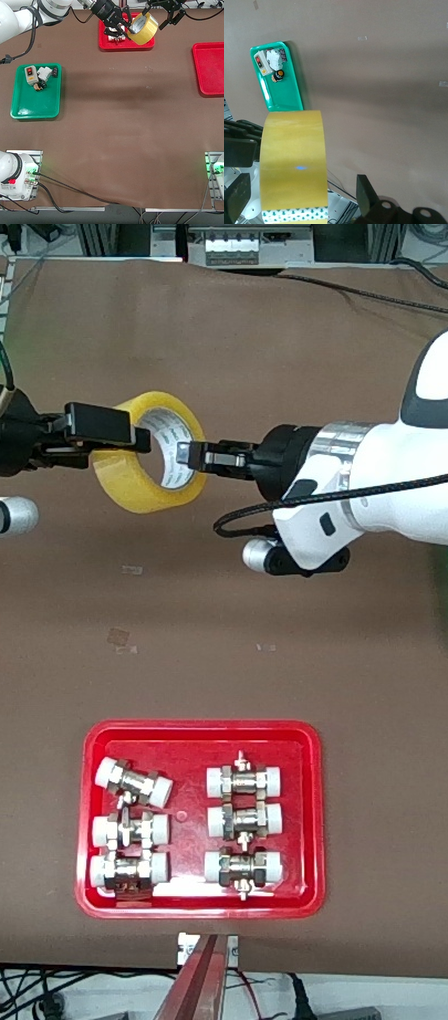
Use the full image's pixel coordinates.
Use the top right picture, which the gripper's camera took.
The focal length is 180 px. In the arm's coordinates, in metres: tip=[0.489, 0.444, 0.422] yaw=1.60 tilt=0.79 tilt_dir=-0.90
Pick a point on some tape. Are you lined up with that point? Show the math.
Tape: pixel (292, 158)
Where the gripper would land if lowered straight down: (305, 178)
Offset right in the image ≈ -0.004 m
Offset up in the image ≈ 0.030 m
Image right, in the arm's axes = (cos(yaw), sin(yaw)) = (cos(1.60), sin(1.60)) = (-0.029, 1.000)
Image up, in the arm's axes = (-sin(yaw), cos(yaw)) = (-1.000, -0.029)
Move = offset right × image right + offset up × image up = -0.004 × (-0.029, 1.000) + 0.030 × (-1.000, -0.029) = (-0.030, -0.005) m
New position = tip + move = (0.489, 0.444) + (-0.030, -0.005) = (0.459, 0.439) m
Length of the move = √((-0.030)² + (-0.005)²) = 0.030 m
Lined up (within 0.02 m)? 0.030 ≥ 0.02, so no
